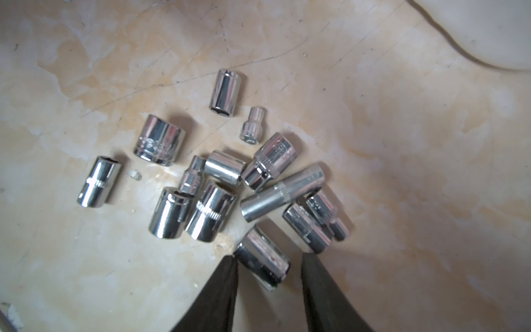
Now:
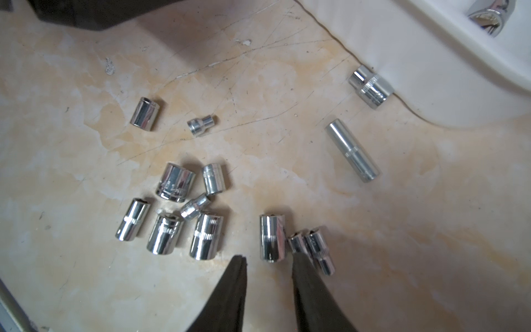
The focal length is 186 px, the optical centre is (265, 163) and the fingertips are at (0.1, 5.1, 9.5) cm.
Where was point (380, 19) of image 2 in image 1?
out of view
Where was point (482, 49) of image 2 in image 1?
out of view
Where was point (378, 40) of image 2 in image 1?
out of view
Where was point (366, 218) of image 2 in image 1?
[391, 186]
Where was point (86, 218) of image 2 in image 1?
[45, 180]
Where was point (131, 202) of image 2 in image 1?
[95, 161]
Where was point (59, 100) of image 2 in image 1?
[6, 35]
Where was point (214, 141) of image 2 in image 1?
[200, 87]
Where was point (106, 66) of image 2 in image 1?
out of view
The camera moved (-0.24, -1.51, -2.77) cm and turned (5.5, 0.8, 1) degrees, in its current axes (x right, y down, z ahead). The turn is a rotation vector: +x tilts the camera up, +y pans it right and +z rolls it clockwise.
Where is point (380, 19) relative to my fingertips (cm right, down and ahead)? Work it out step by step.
In image 1: out of view, so can't triangulate
Depth: about 10.6 cm
Right of the camera: about 6.6 cm
Down from the camera: about -7.7 cm
From the fingertips = (right, down, depth) - fingertips = (6.6, -7.7, 10.6) - (0.1, 5.1, 9.5) = (6.5, -12.8, 1.1) cm
Would closing now pinch that exact spot? no
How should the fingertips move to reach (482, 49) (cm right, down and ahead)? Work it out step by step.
In image 1: out of view, so can't triangulate
Depth: about 7.6 cm
Right of the camera: about 8.9 cm
Down from the camera: about -4.4 cm
From the fingertips = (right, down, depth) - fingertips = (8.9, -4.4, 7.6) - (0.1, 5.1, 9.5) = (8.8, -9.5, -1.9) cm
Would closing now pinch that exact spot? no
